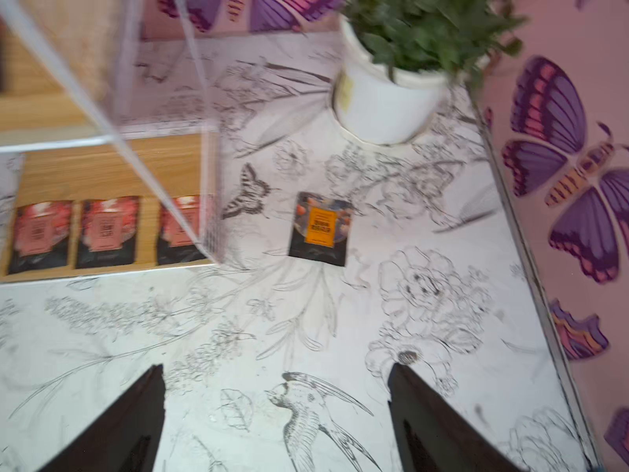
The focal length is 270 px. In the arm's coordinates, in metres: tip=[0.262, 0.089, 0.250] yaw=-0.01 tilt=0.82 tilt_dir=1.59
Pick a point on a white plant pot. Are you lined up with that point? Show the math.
White plant pot: at (383, 110)
Going straight down, the gripper lands at: (284, 350)
Gap right in the picture ≈ 0.124 m
Gap up in the picture ≈ 0.257 m
Picture right, in the arm's axes = (cos(yaw), sin(yaw)) = (cos(-0.01), sin(-0.01)) = (1.000, -0.010)
Picture up, in the arm's axes = (-sin(yaw), cos(yaw)) = (0.010, 1.000)
Move = gap right × picture right + gap up × picture up = 0.124 × (1.000, -0.010) + 0.257 × (0.010, 1.000) = (0.127, 0.256) m
Target = tip + move = (0.262, 0.089) + (0.127, 0.256) = (0.389, 0.345) m
Length of the move = √(0.127² + 0.256²) = 0.286 m
Lined up (within 0.02 m)? 0.286 ≥ 0.02, so no
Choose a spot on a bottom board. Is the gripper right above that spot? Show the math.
Bottom board: at (77, 174)
Going straight down, the gripper lands at: (284, 350)
Gap right in the picture ≈ -0.303 m
Gap up in the picture ≈ 0.222 m
Picture right, in the arm's axes = (cos(yaw), sin(yaw)) = (cos(-0.01), sin(-0.01)) = (1.000, -0.010)
Picture up, in the arm's axes = (-sin(yaw), cos(yaw)) = (0.010, 1.000)
Move = gap right × picture right + gap up × picture up = -0.303 × (1.000, -0.010) + 0.222 × (0.010, 1.000) = (-0.301, 0.225) m
Target = tip + move = (0.262, 0.089) + (-0.301, 0.225) = (-0.039, 0.314) m
Length of the move = √((-0.301)² + 0.225²) = 0.376 m
Lined up (within 0.02 m)? 0.376 ≥ 0.02, so no
